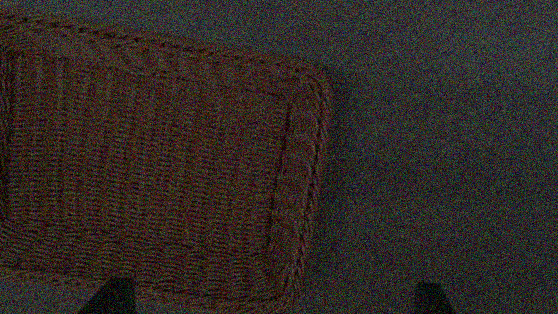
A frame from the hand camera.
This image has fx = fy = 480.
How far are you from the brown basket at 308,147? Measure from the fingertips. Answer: Approximately 281 mm.
